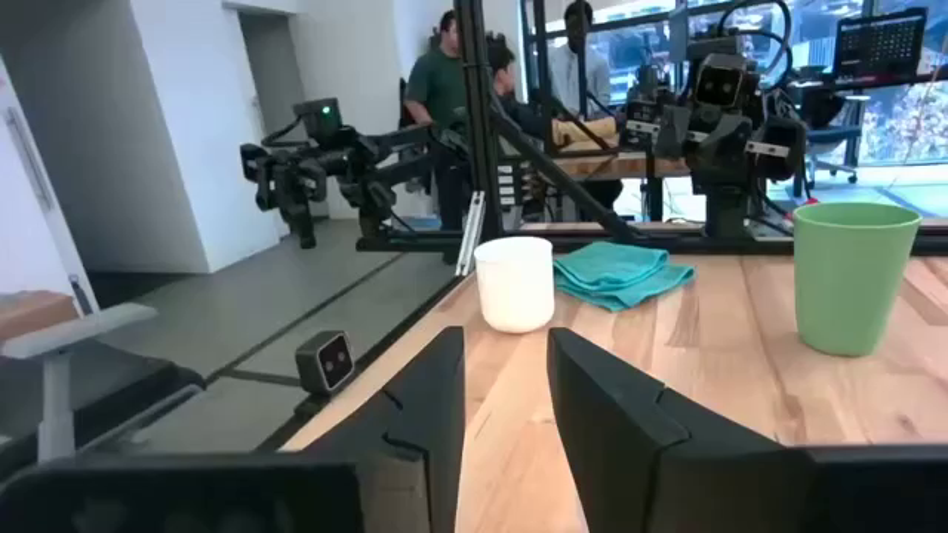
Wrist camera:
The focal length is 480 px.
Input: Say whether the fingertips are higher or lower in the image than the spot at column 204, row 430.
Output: higher
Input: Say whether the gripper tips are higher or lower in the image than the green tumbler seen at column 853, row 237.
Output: lower
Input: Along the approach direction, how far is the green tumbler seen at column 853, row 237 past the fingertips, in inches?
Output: 10.6 in
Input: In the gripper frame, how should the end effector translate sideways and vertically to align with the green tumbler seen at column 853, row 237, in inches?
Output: right by 11.5 in, then down by 2.2 in
